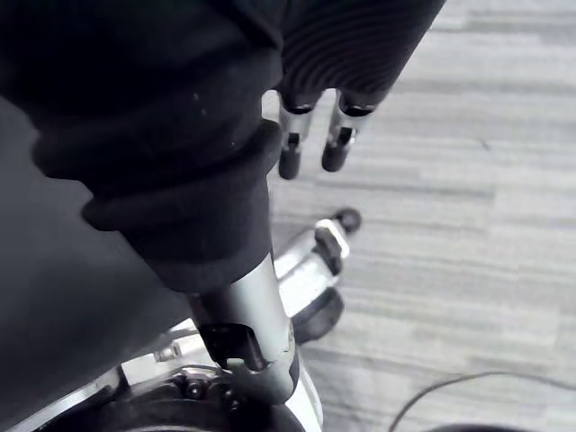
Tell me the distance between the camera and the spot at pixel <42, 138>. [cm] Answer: I'd say 4.9 cm.
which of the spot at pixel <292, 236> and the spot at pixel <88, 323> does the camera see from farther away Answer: The spot at pixel <292, 236>, it's more distant.
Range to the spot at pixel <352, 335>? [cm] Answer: 53.7 cm or so.
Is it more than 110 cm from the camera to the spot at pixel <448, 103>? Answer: nope
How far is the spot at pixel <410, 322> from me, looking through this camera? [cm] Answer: Approximately 51.9 cm.
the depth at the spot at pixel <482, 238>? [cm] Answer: Somewhere near 50.5 cm.
